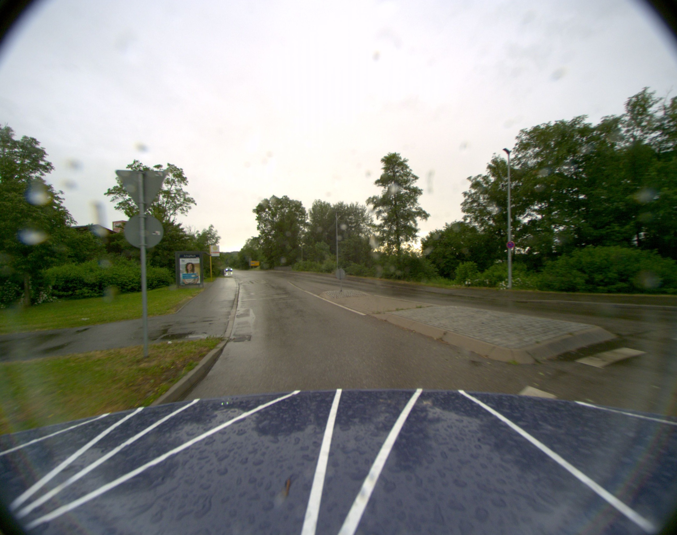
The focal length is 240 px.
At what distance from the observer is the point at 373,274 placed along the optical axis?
79.9ft

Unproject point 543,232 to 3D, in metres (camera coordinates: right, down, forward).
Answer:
(13.70, -2.51, 16.02)

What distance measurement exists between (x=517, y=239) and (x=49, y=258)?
84.5 ft

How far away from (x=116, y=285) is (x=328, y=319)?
650 inches

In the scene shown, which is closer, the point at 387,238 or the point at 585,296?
the point at 585,296

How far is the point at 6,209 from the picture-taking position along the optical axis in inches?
373

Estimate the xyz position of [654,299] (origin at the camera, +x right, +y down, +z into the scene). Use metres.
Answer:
(12.33, 1.14, 9.30)

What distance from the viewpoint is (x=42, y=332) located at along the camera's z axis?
6862mm

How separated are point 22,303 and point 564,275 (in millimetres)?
25954

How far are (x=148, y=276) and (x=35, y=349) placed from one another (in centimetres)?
1441

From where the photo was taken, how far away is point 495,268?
53.6ft

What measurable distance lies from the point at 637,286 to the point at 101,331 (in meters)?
20.2

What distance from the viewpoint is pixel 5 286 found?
35.0 feet

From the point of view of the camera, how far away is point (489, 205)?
809 inches

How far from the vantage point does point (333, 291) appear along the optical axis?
604 inches

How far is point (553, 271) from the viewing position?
12.3 meters

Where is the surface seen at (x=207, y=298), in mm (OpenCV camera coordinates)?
(-6899, 1478, 12409)

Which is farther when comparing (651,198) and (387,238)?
(387,238)

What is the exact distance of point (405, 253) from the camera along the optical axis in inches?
756

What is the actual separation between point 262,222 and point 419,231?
4784cm

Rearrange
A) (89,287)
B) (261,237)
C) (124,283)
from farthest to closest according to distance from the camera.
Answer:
(261,237)
(124,283)
(89,287)

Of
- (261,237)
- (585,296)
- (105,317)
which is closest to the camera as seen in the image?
(105,317)

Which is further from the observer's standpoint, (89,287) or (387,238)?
(387,238)
